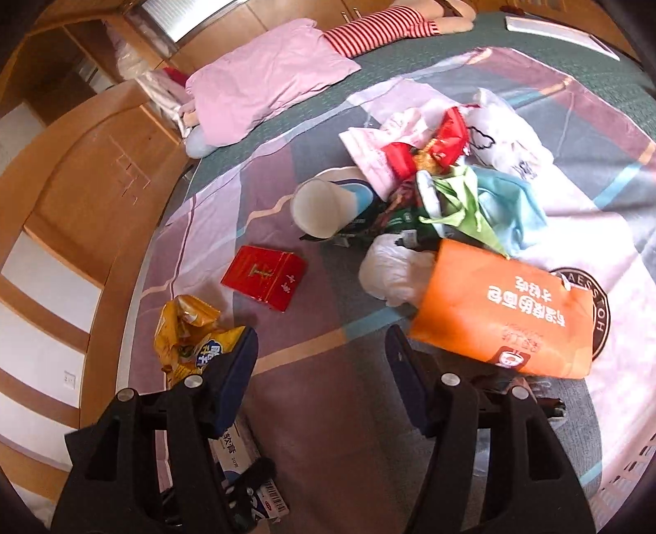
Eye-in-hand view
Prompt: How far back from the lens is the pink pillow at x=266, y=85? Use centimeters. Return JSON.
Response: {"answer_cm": 55.1}

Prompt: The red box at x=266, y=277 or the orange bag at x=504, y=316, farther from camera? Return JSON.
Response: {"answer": "red box"}

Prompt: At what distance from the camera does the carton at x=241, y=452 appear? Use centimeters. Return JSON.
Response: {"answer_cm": 16.3}

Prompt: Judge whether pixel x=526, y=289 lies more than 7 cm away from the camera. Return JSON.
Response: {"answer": true}

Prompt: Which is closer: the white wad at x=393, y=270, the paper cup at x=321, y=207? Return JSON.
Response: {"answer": "white wad"}

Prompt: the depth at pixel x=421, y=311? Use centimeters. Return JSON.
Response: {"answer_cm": 13.2}

